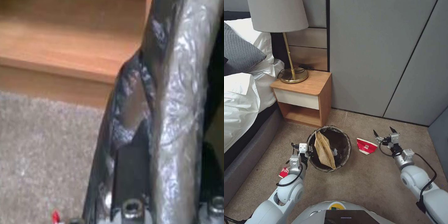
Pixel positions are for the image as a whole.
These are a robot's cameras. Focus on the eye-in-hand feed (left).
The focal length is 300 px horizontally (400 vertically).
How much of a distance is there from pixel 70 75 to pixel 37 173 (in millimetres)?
128

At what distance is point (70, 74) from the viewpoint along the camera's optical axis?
1.616 ft

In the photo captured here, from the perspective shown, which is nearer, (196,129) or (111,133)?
(196,129)

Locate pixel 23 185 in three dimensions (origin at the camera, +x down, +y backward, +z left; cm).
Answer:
(8.1, -44.6, 12.8)

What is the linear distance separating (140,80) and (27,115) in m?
0.399

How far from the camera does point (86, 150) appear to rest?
18.71 inches

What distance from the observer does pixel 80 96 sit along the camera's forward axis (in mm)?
522

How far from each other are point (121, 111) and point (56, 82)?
383 mm

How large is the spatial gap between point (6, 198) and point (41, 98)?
0.513 ft

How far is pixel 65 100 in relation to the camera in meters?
0.534

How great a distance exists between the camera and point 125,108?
5.97 inches

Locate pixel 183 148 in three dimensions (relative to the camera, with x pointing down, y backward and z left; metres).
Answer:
(0.009, -0.101, -0.025)

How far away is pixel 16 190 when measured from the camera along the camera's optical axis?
442 millimetres

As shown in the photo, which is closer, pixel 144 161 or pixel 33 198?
pixel 144 161

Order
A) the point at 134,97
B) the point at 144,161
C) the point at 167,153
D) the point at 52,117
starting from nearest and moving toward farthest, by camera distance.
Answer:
the point at 167,153 < the point at 144,161 < the point at 134,97 < the point at 52,117

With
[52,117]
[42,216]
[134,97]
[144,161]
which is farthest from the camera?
[52,117]

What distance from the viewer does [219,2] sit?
0.108 meters

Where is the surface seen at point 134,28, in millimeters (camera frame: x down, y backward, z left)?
(-114, -546, -42)

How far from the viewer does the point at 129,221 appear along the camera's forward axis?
0.099 metres

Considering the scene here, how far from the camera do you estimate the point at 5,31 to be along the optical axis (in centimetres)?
54.5

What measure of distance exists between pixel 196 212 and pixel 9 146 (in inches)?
16.89

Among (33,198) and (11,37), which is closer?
(33,198)

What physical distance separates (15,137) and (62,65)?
0.116 metres
